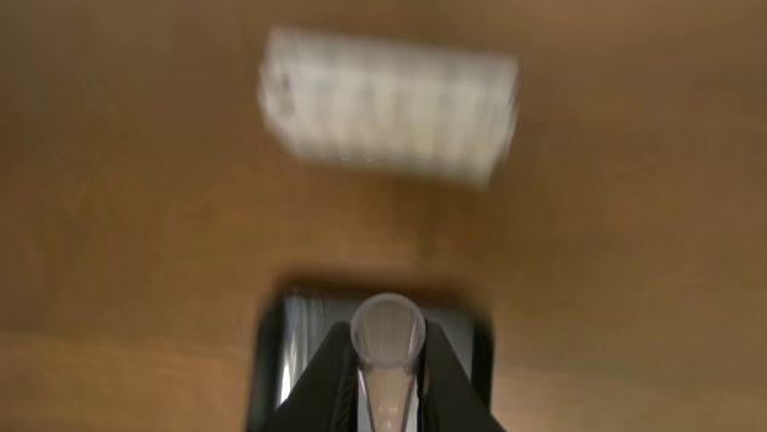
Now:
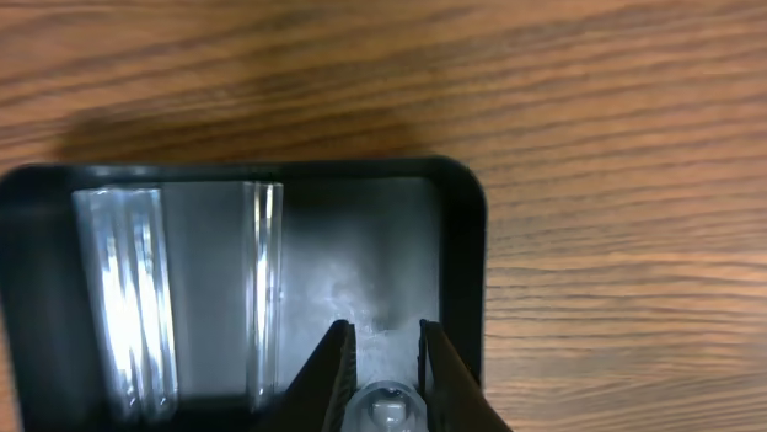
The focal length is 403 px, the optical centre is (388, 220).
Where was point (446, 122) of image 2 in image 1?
[480, 301]
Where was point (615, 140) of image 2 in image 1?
[580, 321]
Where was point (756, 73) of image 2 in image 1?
[667, 290]
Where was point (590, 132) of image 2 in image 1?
[565, 315]
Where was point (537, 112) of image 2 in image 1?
[532, 300]
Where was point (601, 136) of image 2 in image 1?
[572, 318]
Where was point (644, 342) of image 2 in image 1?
out of view
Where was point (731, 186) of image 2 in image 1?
[662, 359]
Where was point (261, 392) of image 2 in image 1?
out of view
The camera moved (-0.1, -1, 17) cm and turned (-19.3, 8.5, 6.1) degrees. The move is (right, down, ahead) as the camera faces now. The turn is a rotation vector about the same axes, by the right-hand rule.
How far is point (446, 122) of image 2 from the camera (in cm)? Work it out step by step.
Match in image 1: (480, 301)
Lens distortion: small
Without the rotation = (480, 301) rotated by (19.3, -8.5, -6.1) degrees = (419, 157)
Parallax in y = 157 - 122 = 35 px
Pixels from centre = 157 - 220 = -63 px
Depth = (focal length * move down - pixels from centre * move ahead) / parallax = (403 * (-1) - (-63) * 17) / 35 = (-403 - (-1071)) / 35 = 668 / 35 = 19.1 cm
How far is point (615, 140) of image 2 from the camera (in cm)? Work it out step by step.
Match in image 1: (580, 321)
Lens distortion: small
Without the rotation = (580, 321) rotated by (19.3, -8.5, -6.1) degrees = (510, 165)
Parallax in x = 510 - 615 = -105 px
Pixels from centre = 510 - 388 = 122 px
Depth = (focal length * move right - pixels from centre * move ahead) / parallax = (403 * (-0.1) - 122 * 17) / (-105) = (-40.3 - 2074) / (-105) = -2114.3 / (-105) = 20.1 cm
